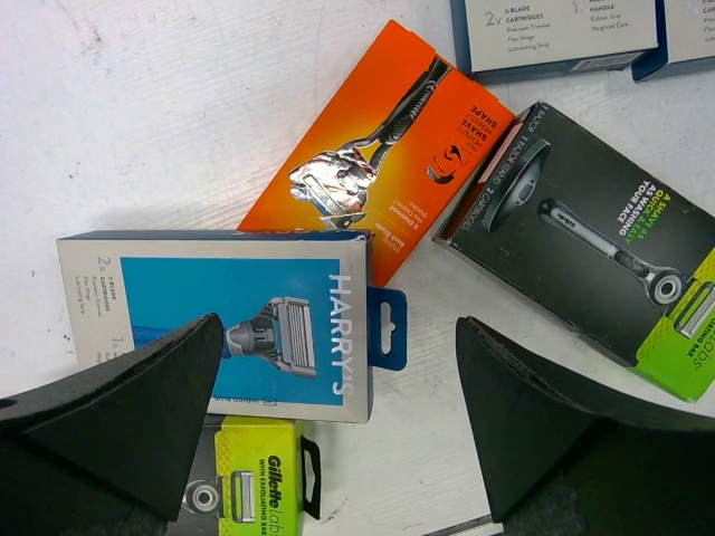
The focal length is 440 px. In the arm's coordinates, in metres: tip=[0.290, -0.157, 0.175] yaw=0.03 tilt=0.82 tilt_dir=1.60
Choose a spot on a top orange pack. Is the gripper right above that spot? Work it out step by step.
Top orange pack: at (408, 127)
Going straight down, the gripper lands at: (348, 292)
Gap right in the picture ≈ 0.035 m
Gap up in the picture ≈ 0.100 m
Picture right, in the arm's axes = (cos(yaw), sin(yaw)) = (cos(0.03), sin(0.03)) = (1.000, 0.030)
Picture up, in the arm's axes = (-sin(yaw), cos(yaw)) = (-0.030, 1.000)
Move = gap right × picture right + gap up × picture up = 0.035 × (1.000, 0.030) + 0.100 × (-0.030, 1.000) = (0.032, 0.101) m
Goal = tip + move = (0.290, -0.157) + (0.032, 0.101) = (0.322, -0.056) m
Length of the move = √(0.032² + 0.101²) = 0.106 m
Lined up (within 0.02 m)? 0.106 ≥ 0.02, so no
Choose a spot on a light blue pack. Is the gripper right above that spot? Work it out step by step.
Light blue pack: at (298, 307)
Going straight down, the gripper lands at: (348, 292)
Gap right in the picture ≈ -0.028 m
Gap up in the picture ≈ -0.010 m
Picture right, in the arm's axes = (cos(yaw), sin(yaw)) = (cos(0.03), sin(0.03)) = (1.000, 0.030)
Picture up, in the arm's axes = (-sin(yaw), cos(yaw)) = (-0.030, 1.000)
Move = gap right × picture right + gap up × picture up = -0.028 × (1.000, 0.030) + (-0.010) × (-0.030, 1.000) = (-0.028, -0.011) m
Goal = tip + move = (0.290, -0.157) + (-0.028, -0.011) = (0.262, -0.168) m
Length of the move = √((-0.028)² + (-0.011)²) = 0.030 m
Lined up (within 0.02 m)? 0.030 ≥ 0.02, so no
